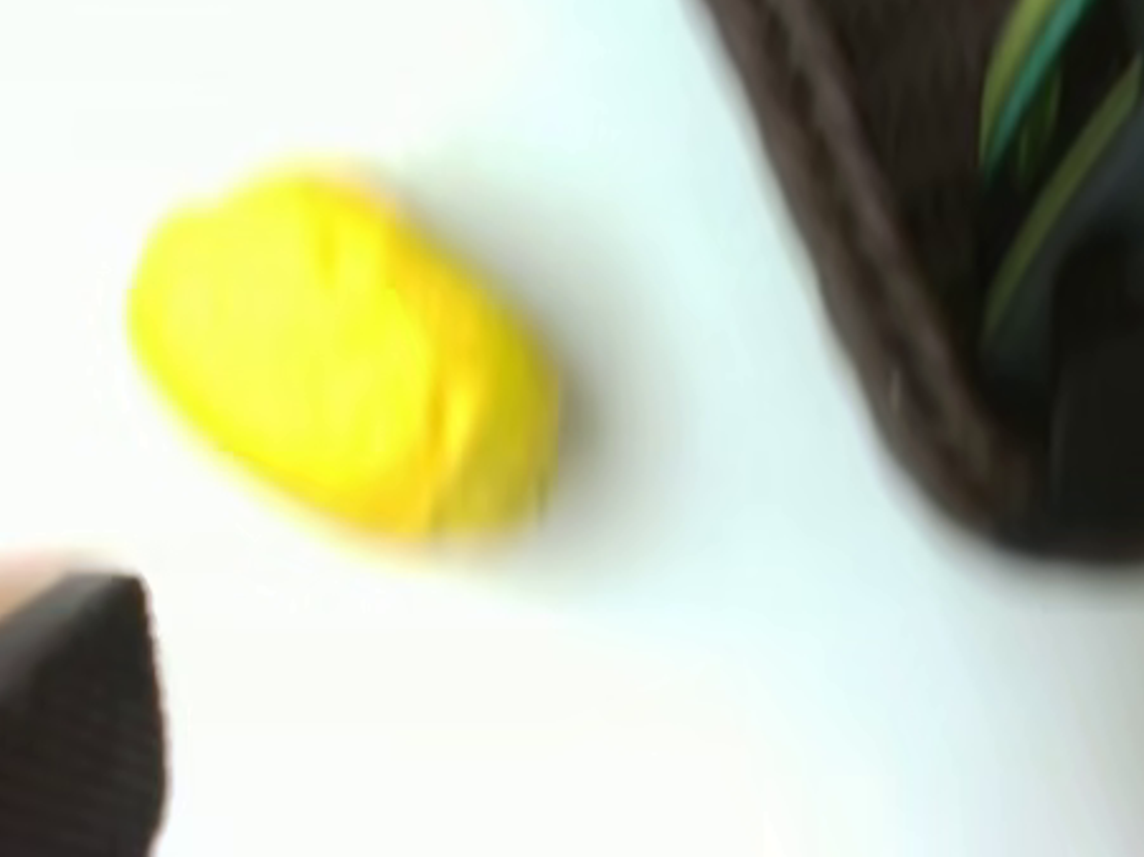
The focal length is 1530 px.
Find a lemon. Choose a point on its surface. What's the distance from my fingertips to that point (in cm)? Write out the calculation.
Where the fingertips would meet: pixel (780, 653), depth ≈ 12.0 cm
Lemon: pixel (328, 348), depth ≈ 25.2 cm
Ahead = object depth − fingertip depth = 25.2 − 12.0 = 13.2 cm
Right of the fingertips ≈ -6.9 cm
Down from the fingertips ≈ -1.6 cm
Distance = √(ahead² + right² + down²) = √(13.2² + (-6.9)² + (-1.6)²) = 15.0 cm
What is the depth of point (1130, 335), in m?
0.19
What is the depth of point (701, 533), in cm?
30.3
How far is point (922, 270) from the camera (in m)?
0.21
